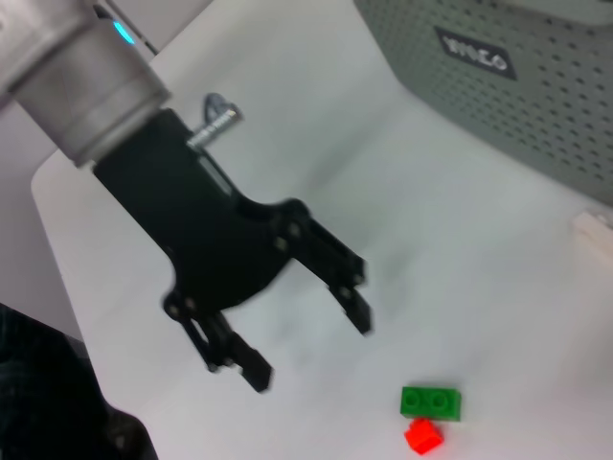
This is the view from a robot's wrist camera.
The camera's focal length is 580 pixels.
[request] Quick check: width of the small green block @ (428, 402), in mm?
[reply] 16
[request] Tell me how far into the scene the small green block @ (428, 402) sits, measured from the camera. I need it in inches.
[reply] 12.8
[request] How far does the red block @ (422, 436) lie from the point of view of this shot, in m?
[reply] 0.315
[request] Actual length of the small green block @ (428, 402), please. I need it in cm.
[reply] 3.2
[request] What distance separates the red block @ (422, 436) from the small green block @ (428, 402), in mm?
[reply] 19
